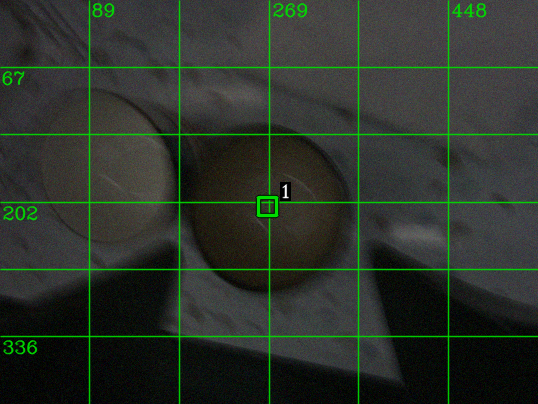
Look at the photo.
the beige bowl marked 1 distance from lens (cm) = 29.6
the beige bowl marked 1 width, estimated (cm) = 12.2
